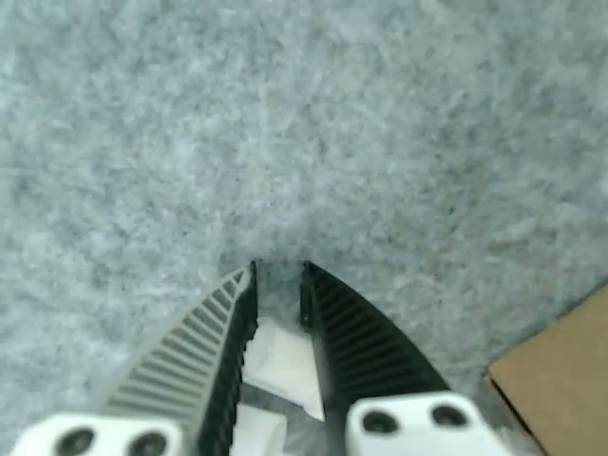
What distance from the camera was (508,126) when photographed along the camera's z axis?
12.8cm

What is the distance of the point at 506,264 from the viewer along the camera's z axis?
139 millimetres

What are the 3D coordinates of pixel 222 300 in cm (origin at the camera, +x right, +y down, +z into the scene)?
(-1.9, 1.9, 11.1)

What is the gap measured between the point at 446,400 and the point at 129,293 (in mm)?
98

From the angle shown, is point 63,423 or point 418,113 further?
point 418,113

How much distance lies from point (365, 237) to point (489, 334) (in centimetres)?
5.4

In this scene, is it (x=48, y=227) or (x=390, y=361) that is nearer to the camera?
(x=390, y=361)

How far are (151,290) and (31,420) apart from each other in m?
0.061

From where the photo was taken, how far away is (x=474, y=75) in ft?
0.405

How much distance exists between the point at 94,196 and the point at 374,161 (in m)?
0.083

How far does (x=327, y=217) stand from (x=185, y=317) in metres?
0.052

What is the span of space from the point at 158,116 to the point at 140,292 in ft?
0.177

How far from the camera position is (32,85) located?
120mm

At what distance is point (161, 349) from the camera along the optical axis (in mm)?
96

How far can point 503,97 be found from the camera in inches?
4.93

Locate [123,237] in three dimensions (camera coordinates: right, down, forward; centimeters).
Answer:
(-5.3, 0.3, 13.1)

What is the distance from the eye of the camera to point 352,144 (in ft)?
0.419

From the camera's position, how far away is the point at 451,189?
0.433 feet

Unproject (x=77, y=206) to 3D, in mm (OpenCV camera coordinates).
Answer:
(-65, -6, 128)

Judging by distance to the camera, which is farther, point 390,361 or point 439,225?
point 439,225

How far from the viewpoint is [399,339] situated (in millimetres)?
99
